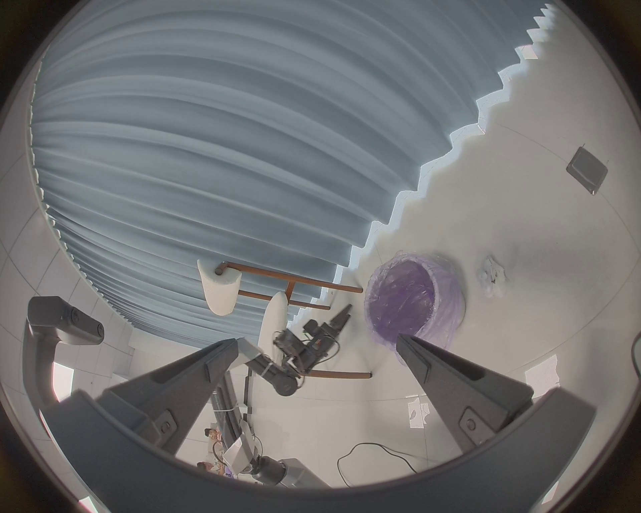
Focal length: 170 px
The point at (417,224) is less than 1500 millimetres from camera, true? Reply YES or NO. YES.
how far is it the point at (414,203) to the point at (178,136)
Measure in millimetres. Somewhere around 1025 millimetres.
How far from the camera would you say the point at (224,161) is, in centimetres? Somewhere near 63.7 centimetres.
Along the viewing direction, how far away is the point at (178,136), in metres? Approximately 0.444 metres.
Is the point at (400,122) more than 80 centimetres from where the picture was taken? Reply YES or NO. NO.
